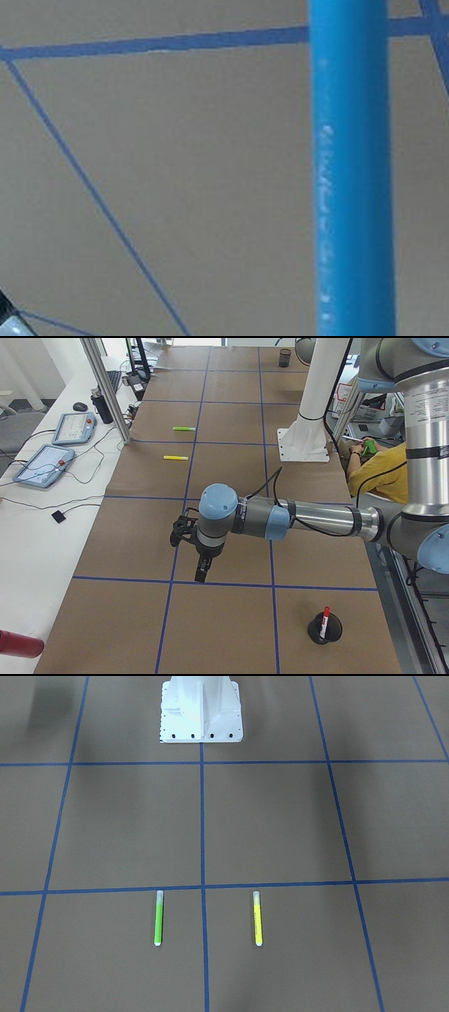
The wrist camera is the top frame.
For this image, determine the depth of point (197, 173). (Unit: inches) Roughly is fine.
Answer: 23 inches
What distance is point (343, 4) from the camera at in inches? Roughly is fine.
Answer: 6 inches
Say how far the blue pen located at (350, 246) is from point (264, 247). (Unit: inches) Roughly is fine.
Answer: 18 inches
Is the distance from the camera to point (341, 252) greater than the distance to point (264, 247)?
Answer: nope
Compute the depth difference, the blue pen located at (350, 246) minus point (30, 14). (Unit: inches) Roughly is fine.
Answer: -18 inches
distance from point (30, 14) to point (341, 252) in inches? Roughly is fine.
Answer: 19 inches
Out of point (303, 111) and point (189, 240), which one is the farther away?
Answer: point (189, 240)
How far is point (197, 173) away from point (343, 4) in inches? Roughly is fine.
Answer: 18 inches
